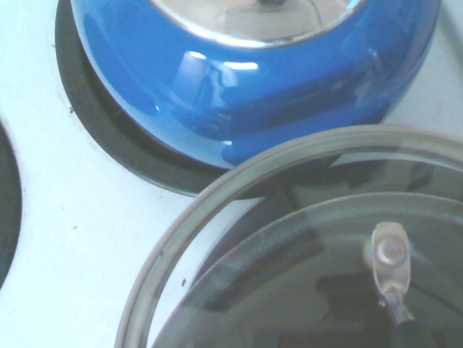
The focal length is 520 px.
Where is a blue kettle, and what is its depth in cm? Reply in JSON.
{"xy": [259, 85], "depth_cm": 18.9}
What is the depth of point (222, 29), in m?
0.178
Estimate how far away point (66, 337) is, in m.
0.280
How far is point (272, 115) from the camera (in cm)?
20.0
